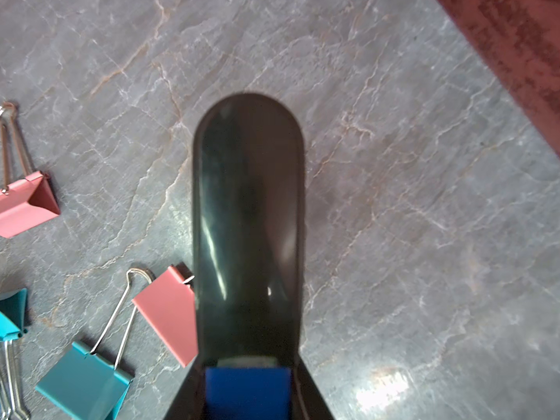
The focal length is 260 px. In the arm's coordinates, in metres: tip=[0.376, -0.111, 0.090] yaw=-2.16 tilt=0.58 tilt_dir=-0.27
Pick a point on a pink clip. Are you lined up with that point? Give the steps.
Pink clip: at (165, 303)
Where the gripper would land: (246, 369)
Error right in the picture: about -0.066 m
Error up in the picture: about 0.007 m
Picture right, in the arm's axes = (cos(yaw), sin(yaw)) = (cos(-2.16), sin(-2.16)) = (-0.556, -0.831)
Picture up, in the arm's axes = (-sin(yaw), cos(yaw)) = (0.831, -0.556)
Move = error right * picture right + error up * picture up = -0.066 * (-0.556, -0.831) + 0.007 * (0.831, -0.556) = (0.043, 0.051) m
Goal = tip + move = (0.376, -0.111) + (0.043, 0.051) = (0.419, -0.060) m
Distance to move = sqrt(0.043^2 + 0.051^2) = 0.067 m
Lined up (within 0.02 m)? 0.067 >= 0.02, so no
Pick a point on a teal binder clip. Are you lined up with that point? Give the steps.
Teal binder clip: at (92, 402)
Where the gripper would land: (246, 369)
Error right in the picture: about -0.116 m
Error up in the picture: about -0.056 m
Picture right, in the arm's axes = (cos(yaw), sin(yaw)) = (cos(-2.16), sin(-2.16)) = (-0.556, -0.831)
Picture up, in the arm's axes = (-sin(yaw), cos(yaw)) = (0.831, -0.556)
Move = error right * picture right + error up * picture up = -0.116 * (-0.556, -0.831) + (-0.056) * (0.831, -0.556) = (0.018, 0.128) m
Goal = tip + move = (0.376, -0.111) + (0.018, 0.128) = (0.394, 0.017) m
Distance to move = sqrt(0.018^2 + 0.128^2) = 0.129 m
Lined up (within 0.02 m)? 0.129 >= 0.02, so no
